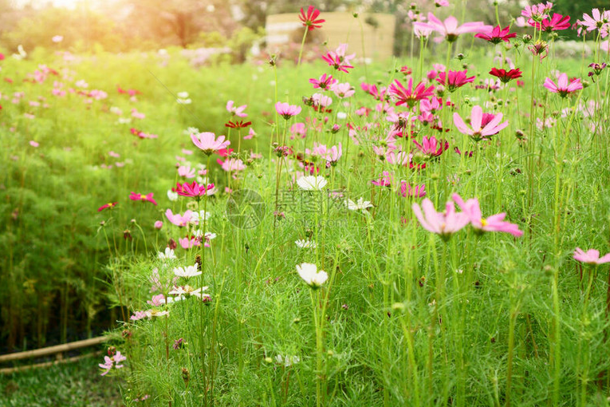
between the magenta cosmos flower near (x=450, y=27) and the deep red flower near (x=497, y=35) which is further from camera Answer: The deep red flower
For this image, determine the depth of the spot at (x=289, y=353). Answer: Around 103.2 centimeters
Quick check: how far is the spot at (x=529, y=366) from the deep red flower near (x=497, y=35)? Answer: Around 42.4 centimeters
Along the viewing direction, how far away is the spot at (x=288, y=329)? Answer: Around 108.1 centimeters
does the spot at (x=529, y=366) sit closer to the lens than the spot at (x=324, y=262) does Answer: Yes
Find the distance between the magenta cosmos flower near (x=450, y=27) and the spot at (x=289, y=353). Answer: Around 42.6 centimeters
